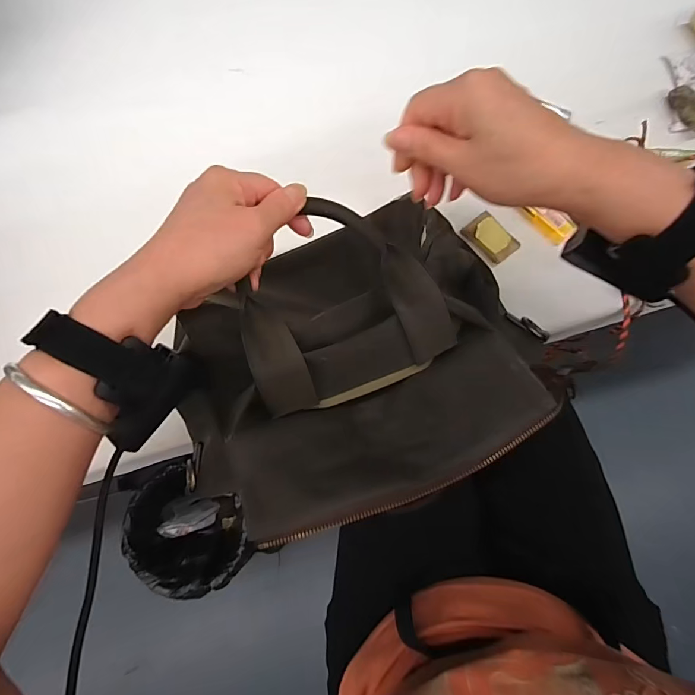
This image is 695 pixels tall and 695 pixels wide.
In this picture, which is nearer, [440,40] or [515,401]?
[515,401]

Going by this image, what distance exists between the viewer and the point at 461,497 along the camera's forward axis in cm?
53.3

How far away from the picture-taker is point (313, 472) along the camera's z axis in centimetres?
27.2

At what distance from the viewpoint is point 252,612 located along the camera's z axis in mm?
1290

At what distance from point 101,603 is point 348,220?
51.24 inches

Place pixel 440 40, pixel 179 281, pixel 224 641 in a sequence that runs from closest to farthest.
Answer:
pixel 179 281
pixel 440 40
pixel 224 641

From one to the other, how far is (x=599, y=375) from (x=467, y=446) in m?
0.457

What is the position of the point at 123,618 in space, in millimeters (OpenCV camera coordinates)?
(-623, 753, 1122)

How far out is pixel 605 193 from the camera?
213 millimetres

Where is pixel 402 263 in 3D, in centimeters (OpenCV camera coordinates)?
(3.9, -5.9, 28.4)

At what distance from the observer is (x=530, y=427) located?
28.0cm

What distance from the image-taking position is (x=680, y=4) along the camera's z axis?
1.392ft

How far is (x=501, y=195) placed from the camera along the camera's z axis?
24.1cm

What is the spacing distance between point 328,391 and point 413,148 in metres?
0.174

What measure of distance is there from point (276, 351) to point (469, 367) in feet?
0.461

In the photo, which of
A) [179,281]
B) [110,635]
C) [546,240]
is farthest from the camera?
[110,635]

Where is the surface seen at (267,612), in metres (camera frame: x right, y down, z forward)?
(-0.259, 0.852, 1.297)

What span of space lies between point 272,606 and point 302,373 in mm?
1341

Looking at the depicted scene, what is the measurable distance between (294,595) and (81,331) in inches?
55.25

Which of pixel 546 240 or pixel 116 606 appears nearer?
pixel 546 240

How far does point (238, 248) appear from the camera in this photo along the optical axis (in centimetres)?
23.5

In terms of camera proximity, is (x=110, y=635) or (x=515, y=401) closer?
(x=515, y=401)

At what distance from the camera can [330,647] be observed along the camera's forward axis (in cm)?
48.2
